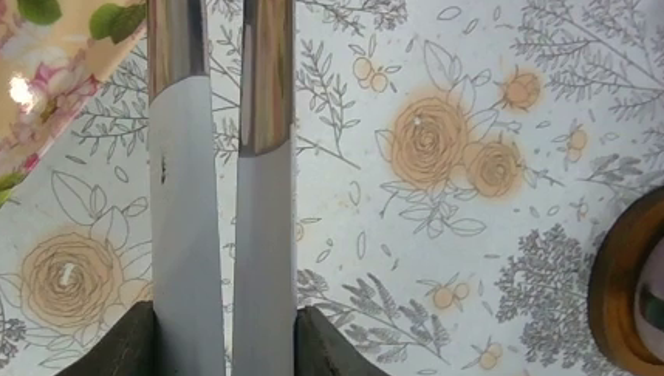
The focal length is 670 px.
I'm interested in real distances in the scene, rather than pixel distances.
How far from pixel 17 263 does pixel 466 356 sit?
225mm

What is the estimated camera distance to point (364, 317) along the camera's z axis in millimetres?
319

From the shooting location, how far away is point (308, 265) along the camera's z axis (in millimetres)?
302

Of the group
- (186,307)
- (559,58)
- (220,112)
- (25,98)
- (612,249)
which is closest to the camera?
(186,307)

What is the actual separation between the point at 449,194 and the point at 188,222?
0.717 feet

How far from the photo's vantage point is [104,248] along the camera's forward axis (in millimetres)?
258

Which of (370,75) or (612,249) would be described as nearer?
(370,75)

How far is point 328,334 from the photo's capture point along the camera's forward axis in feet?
0.397

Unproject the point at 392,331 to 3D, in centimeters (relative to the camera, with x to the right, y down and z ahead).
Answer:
(2.8, 7.0, 32.7)

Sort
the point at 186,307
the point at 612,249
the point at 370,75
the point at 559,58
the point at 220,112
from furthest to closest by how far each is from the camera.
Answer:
1. the point at 612,249
2. the point at 559,58
3. the point at 370,75
4. the point at 220,112
5. the point at 186,307

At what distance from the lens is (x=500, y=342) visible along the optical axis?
35.9 cm

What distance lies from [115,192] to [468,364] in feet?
0.661

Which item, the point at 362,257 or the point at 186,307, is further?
the point at 362,257

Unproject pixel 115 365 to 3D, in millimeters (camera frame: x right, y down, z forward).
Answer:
(-34, 28, 98)

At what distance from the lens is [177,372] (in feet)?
0.398

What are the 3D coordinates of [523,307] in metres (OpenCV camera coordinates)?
(0.098, 0.063, 0.362)

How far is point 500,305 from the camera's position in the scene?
0.355 meters

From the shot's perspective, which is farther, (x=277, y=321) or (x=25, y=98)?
(x=25, y=98)

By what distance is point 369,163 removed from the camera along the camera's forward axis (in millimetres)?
309

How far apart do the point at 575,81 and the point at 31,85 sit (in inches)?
10.16

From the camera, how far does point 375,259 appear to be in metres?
0.317

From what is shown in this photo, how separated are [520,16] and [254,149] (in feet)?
0.770

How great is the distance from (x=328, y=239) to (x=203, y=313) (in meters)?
0.181
